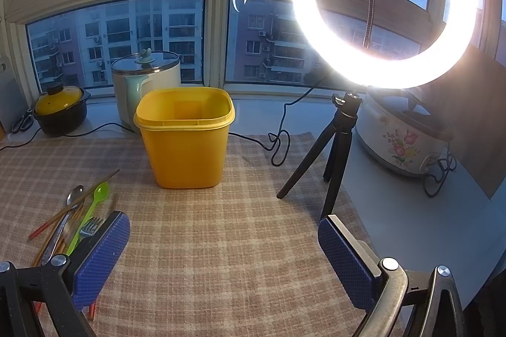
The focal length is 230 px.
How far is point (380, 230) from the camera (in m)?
0.307
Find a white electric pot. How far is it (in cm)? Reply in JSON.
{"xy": [137, 74], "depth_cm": 43.4}
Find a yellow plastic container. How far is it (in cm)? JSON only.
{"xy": [184, 124], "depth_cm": 29.2}
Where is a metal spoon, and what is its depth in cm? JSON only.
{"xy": [79, 189], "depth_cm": 34.5}
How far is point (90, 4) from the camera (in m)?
0.486
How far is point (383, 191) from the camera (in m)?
0.380
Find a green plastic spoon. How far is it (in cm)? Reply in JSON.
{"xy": [100, 194], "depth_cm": 35.0}
